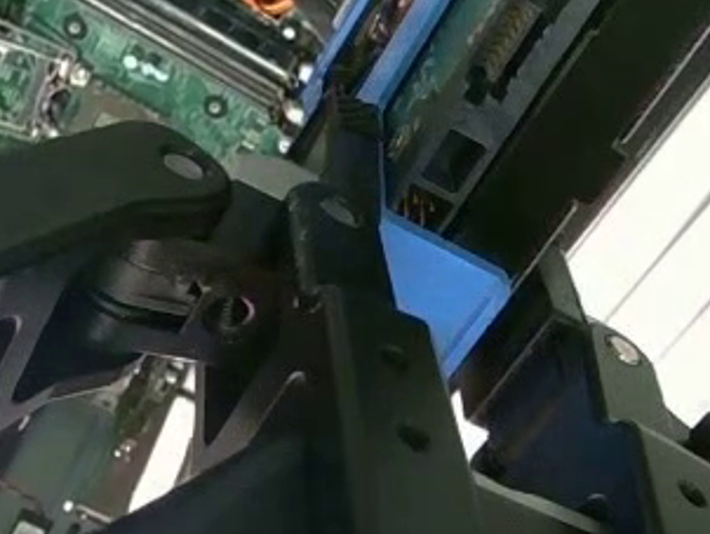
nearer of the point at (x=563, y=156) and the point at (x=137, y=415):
point at (x=563, y=156)
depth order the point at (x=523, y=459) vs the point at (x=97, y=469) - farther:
point at (x=97, y=469)
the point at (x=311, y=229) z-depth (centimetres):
11.0
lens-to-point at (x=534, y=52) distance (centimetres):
12.3
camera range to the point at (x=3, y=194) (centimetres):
9.0
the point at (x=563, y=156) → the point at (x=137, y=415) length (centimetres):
41.3
